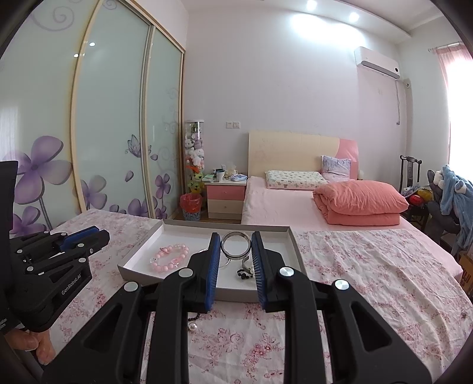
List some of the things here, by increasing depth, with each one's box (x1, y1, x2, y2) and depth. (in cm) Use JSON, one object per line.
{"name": "gray shallow box", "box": [118, 220, 307, 302], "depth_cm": 30.2}
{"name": "pink bead bracelet", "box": [150, 244, 189, 273], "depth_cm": 35.8}
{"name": "pink folded quilt", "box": [313, 180, 409, 216], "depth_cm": 102.5}
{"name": "pink folded quilt", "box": [314, 192, 400, 226], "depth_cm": 109.4}
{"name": "floral pillow", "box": [265, 170, 328, 190], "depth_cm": 176.8}
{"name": "floral pillow", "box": [322, 156, 352, 182], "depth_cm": 195.2}
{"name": "red trash bin", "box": [180, 193, 203, 221], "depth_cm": 199.9}
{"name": "plush toy", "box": [184, 138, 193, 149], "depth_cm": 207.6}
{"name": "plush toy", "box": [191, 151, 202, 169], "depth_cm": 212.9}
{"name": "plush toy", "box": [187, 180, 201, 193], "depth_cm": 219.3}

